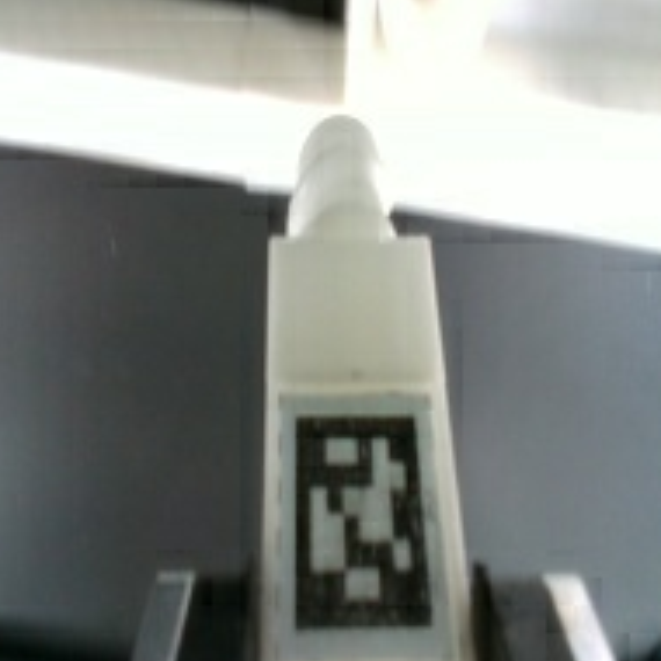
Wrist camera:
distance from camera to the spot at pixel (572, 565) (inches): 14.7
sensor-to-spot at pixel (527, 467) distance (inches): 12.8
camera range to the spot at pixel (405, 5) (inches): 7.2
